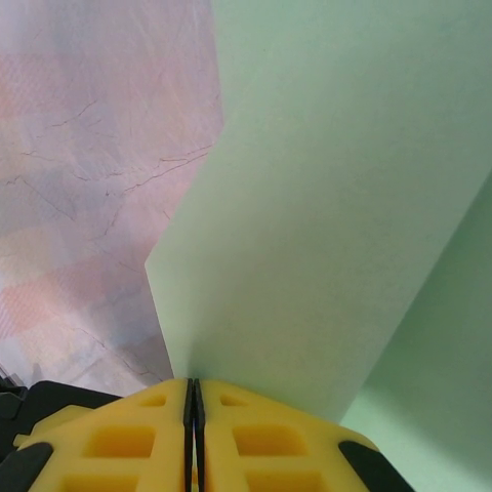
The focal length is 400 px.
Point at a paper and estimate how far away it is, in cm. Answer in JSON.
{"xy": [354, 154], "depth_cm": 7.2}
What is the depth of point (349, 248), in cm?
7.6
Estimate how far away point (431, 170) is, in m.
0.066
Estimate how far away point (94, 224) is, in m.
0.172
